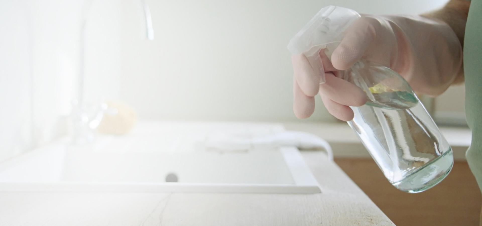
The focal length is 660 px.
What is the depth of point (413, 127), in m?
0.70
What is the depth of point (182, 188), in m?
0.87
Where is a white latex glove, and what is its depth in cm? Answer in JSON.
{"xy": [385, 48], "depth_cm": 76.0}
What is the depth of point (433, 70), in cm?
83.1
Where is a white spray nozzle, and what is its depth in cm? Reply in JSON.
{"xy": [321, 35], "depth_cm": 68.8}
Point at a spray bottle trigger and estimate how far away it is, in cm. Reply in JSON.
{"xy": [316, 64], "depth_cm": 70.0}
